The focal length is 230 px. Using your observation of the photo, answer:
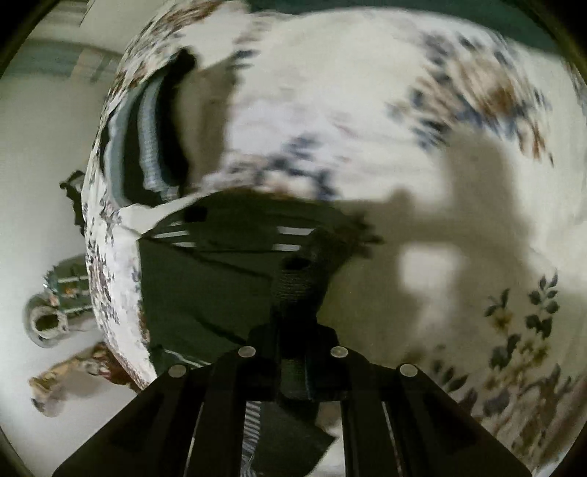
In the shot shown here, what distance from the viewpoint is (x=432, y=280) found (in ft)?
0.747

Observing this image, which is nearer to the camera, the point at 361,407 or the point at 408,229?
the point at 361,407

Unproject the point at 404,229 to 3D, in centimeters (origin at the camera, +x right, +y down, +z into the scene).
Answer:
(13.3, -2.1, 23.9)

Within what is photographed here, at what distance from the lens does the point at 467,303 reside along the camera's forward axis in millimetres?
207

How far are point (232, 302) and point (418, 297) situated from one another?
0.799 feet

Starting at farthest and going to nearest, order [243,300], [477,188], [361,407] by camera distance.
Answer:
[243,300], [477,188], [361,407]

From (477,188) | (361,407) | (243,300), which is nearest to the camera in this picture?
(361,407)

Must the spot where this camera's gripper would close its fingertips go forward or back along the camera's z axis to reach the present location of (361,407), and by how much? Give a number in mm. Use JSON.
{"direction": "back", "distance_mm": 78}

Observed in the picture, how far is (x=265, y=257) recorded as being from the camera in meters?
0.279

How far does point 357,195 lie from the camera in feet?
0.852

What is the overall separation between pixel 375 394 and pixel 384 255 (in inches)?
8.59

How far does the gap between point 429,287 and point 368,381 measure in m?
0.219

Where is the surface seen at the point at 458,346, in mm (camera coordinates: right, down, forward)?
(216, 127, 211)

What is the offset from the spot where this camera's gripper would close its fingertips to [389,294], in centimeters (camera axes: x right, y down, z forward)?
(12.0, 2.0, 12.4)

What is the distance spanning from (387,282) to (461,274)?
9.7 cm

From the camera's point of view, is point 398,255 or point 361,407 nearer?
point 361,407

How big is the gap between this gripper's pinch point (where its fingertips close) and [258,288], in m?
0.159

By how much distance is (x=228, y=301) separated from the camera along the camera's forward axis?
304 mm

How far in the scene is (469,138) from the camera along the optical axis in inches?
7.30

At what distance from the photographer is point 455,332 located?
214mm

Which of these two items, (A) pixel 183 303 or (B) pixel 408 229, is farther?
(A) pixel 183 303

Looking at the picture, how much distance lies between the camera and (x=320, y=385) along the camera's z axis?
0.067m

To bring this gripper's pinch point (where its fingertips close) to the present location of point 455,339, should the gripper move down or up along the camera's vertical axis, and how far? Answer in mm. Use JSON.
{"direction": "down", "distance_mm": 81}

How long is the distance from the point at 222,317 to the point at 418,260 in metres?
0.275

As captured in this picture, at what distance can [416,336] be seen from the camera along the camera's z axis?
23.8 centimetres

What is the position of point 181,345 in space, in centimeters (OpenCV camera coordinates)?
(-20.6, 18.5, 36.4)

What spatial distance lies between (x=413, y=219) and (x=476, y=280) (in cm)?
11.4
